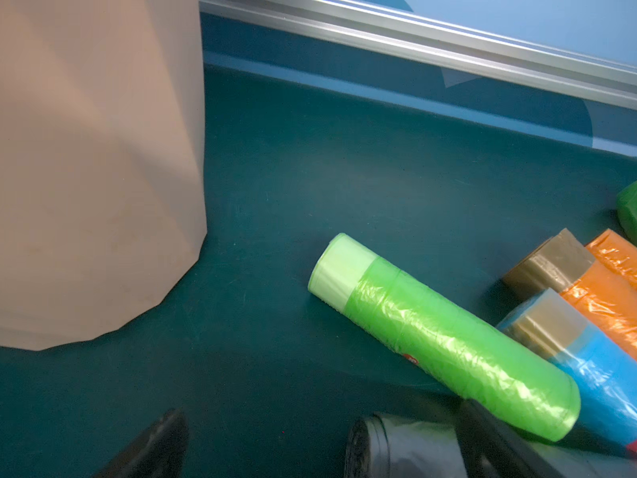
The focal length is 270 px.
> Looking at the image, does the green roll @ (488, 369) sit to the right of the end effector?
Yes.
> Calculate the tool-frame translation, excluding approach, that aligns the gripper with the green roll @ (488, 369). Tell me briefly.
The gripper should go 8.8 cm right and 2.3 cm down.
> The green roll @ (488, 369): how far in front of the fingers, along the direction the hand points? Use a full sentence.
The axial distance from the jaws to the green roll @ (488, 369) is 3.6 cm.
